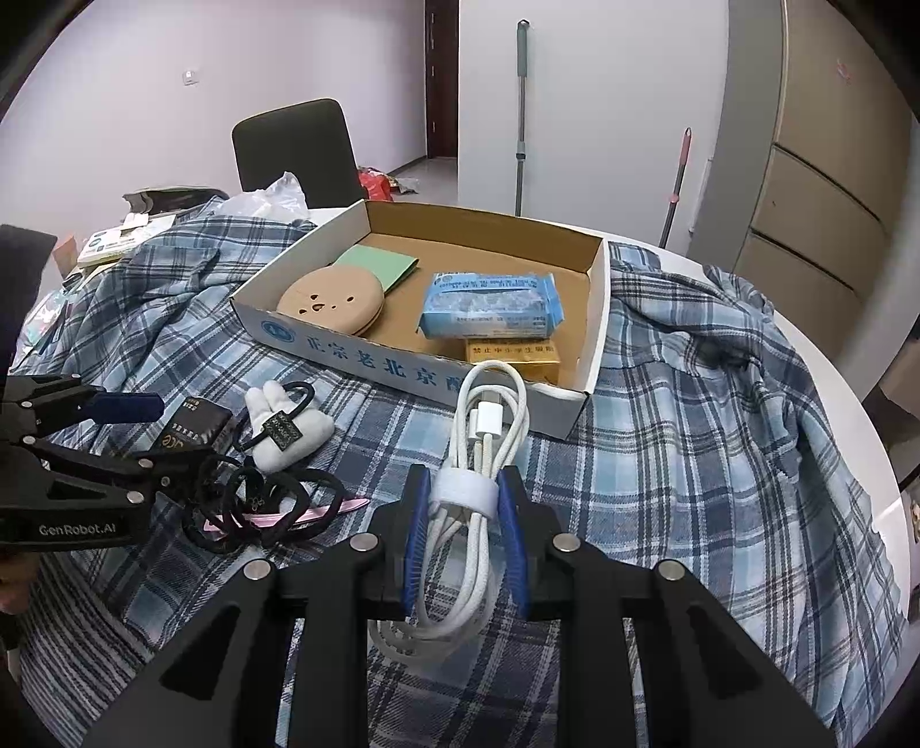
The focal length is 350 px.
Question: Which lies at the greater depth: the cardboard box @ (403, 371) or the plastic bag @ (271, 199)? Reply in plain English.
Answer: Measured from the camera, the farther of the cardboard box @ (403, 371) and the plastic bag @ (271, 199) is the plastic bag.

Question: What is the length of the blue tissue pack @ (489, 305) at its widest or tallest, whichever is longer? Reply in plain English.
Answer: The estimate for the length of the blue tissue pack @ (489, 305) is 7.8cm.

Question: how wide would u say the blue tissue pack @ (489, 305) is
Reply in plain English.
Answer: To fit around the blue tissue pack @ (489, 305), the fingers should spread 3.7cm.

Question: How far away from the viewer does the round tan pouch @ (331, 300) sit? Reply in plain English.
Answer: In camera coordinates, the round tan pouch @ (331, 300) has a depth of 23.5cm.

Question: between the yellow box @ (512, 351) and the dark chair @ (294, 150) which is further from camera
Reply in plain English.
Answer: In this photo, of the yellow box @ (512, 351) and the dark chair @ (294, 150), the more distant one is the dark chair.

